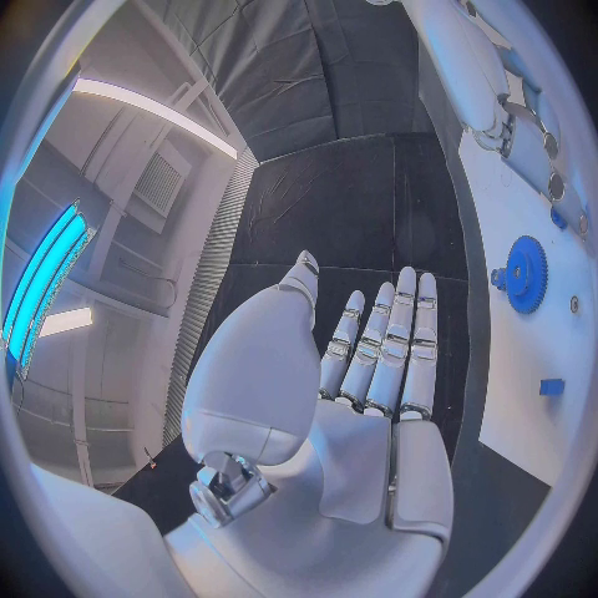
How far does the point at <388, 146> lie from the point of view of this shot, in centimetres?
Estimated at 80.4 centimetres.
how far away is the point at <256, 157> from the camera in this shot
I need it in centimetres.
Approximately 123.2 centimetres.
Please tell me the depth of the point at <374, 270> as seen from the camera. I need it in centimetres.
I'd estimate 65.7 centimetres.
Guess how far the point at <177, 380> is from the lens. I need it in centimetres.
I'd say 107.6 centimetres.
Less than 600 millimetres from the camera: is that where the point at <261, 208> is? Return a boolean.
False
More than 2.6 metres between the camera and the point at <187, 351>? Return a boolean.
False
